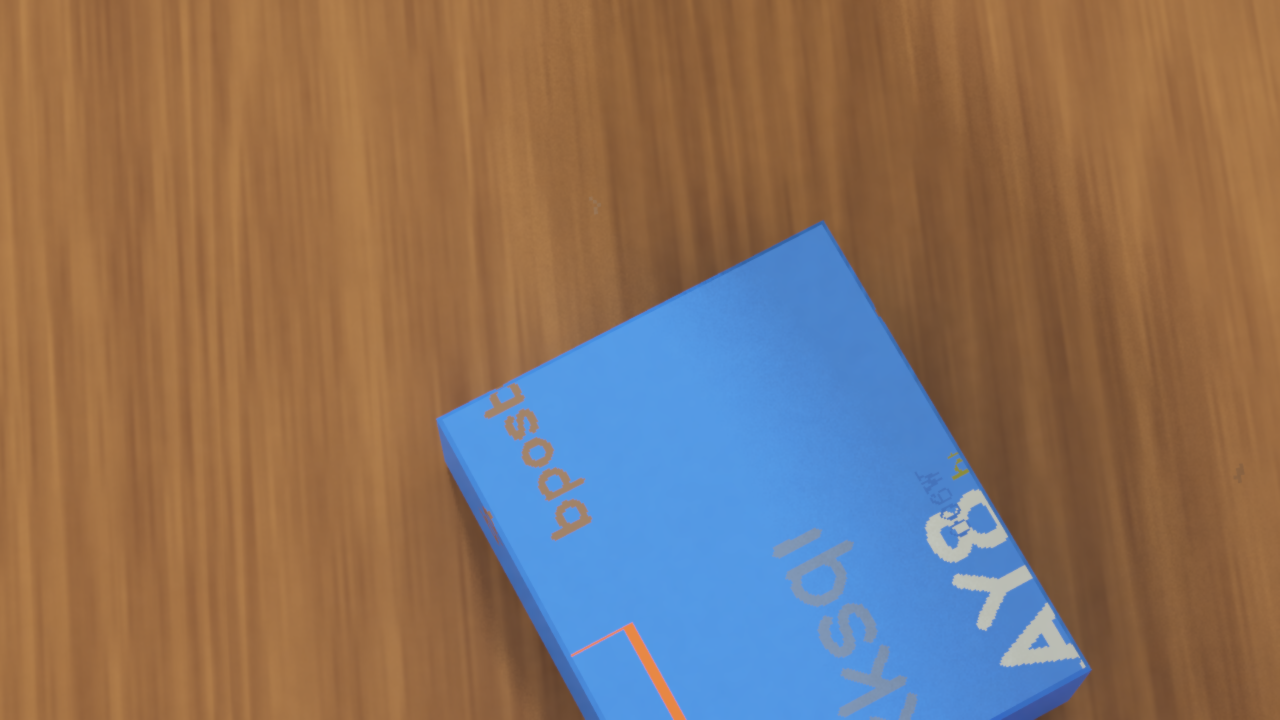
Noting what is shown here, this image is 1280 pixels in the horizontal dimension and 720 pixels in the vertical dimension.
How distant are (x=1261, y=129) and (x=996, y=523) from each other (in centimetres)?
10.1

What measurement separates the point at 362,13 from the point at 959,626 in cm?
16.0

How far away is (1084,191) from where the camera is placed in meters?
0.534

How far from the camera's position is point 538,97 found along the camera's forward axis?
53.9 cm

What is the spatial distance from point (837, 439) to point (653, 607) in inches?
1.64

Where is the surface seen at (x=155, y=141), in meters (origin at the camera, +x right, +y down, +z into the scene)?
(-0.087, -0.039, 0.536)

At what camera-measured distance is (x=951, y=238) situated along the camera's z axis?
53.1 centimetres

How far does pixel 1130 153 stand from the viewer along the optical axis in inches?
21.11

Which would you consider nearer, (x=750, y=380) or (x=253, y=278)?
(x=750, y=380)

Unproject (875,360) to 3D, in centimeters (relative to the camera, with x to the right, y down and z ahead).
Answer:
(3.9, 0.0, 49.5)

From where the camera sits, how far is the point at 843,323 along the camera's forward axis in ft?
1.630

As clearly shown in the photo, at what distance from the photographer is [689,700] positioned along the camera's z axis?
0.478m

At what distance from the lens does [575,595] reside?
0.483 meters

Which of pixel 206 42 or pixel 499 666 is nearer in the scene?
pixel 499 666

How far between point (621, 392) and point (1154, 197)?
10.9 centimetres

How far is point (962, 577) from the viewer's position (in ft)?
1.588
